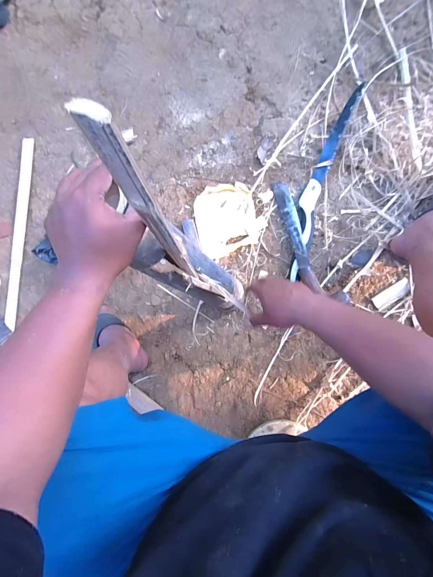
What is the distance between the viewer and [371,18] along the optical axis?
822mm

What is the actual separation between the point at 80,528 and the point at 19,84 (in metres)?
1.192

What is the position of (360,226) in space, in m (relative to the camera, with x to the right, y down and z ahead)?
(0.382, -0.159, 0.742)

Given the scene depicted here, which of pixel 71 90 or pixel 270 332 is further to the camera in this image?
pixel 71 90

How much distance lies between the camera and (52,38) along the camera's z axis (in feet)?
3.265

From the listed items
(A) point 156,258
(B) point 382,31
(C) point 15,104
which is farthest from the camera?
(C) point 15,104

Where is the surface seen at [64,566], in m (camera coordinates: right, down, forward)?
(-0.152, 0.281, 0.288)

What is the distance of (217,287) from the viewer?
1.755ft

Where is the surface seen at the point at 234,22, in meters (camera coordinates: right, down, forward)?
(0.059, -0.785, 0.896)

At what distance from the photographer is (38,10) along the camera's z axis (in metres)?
1.013

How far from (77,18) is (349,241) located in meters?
1.104

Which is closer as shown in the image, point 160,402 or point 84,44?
point 160,402

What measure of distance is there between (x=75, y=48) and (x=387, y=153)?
995 mm

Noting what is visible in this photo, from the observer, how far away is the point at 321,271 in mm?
746

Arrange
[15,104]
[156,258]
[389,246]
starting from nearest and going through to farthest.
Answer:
[156,258] < [389,246] < [15,104]

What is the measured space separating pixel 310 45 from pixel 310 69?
0.082 metres

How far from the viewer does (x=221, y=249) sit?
0.793 meters

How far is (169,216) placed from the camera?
837 millimetres

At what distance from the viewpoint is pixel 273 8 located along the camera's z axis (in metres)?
0.883

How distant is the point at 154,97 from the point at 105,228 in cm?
78.1

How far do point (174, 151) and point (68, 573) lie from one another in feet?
2.930

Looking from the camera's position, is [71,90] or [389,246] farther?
[71,90]

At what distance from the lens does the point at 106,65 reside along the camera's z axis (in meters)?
0.939
